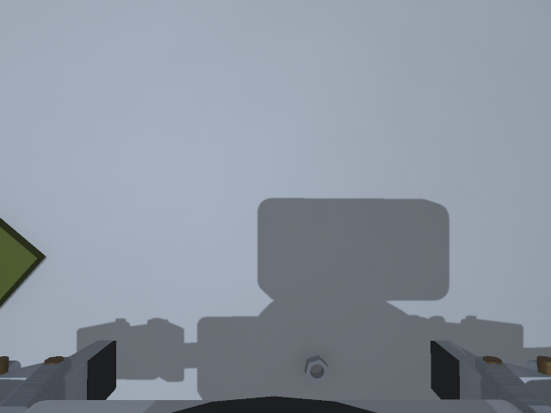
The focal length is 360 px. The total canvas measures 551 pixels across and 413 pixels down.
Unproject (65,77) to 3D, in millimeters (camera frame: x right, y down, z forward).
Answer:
(-97, -59, 163)

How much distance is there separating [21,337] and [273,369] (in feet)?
0.381

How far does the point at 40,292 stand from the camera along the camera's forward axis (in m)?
0.163

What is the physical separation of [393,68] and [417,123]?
29mm

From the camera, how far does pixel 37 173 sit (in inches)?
6.41

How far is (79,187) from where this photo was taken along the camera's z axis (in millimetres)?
164

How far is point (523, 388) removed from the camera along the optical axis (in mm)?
82

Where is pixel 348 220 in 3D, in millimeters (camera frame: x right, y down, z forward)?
(35, 7, 170)

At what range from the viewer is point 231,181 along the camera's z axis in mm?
167

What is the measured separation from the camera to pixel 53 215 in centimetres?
16.3

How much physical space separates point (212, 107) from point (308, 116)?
4.6cm

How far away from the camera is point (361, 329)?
0.560 ft

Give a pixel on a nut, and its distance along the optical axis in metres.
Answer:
(318, 375), 0.167 metres

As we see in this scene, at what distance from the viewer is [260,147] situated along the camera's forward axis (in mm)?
168

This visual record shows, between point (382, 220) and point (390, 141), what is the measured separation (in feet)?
0.126
